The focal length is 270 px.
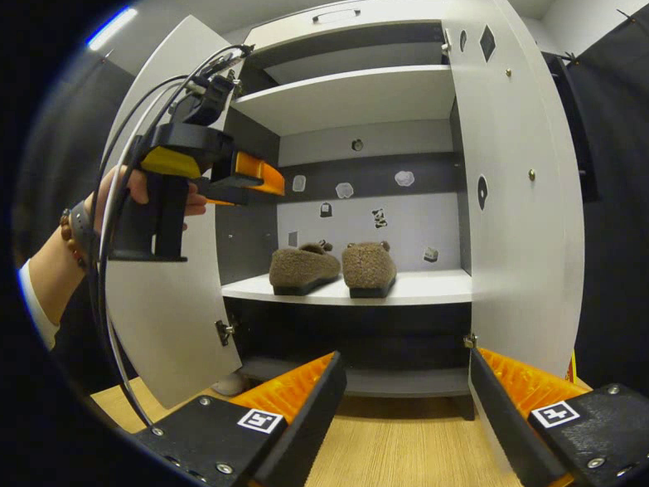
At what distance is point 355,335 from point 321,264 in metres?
0.289

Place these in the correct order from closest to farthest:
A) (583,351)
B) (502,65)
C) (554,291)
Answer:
1. (554,291)
2. (502,65)
3. (583,351)

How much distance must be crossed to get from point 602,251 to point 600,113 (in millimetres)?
567

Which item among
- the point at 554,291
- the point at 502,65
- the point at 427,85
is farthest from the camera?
the point at 427,85

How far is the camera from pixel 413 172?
0.601m

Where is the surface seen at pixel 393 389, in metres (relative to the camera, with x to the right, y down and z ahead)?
(0.099, 0.295, 0.392)

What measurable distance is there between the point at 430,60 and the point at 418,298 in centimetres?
63.3

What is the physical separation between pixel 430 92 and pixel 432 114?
11.3 cm

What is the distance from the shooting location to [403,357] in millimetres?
497

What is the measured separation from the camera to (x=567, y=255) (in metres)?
0.094

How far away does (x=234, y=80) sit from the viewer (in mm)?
468

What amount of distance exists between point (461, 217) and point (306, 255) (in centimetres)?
34.6

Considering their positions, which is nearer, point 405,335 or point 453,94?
point 453,94

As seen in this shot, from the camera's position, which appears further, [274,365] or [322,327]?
[322,327]

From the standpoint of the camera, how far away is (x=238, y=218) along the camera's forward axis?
0.584m

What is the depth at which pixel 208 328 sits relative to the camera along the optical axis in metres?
0.452

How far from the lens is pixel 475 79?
0.707ft

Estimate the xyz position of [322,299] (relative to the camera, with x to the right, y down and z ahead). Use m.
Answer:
(-0.006, 0.099, 0.413)

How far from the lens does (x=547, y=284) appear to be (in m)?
0.116

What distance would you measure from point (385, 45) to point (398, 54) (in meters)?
0.053

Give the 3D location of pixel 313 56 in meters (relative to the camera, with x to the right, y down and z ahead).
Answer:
(-0.071, -0.513, 0.505)

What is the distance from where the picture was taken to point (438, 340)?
54.0 cm

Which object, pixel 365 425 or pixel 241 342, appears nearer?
pixel 365 425
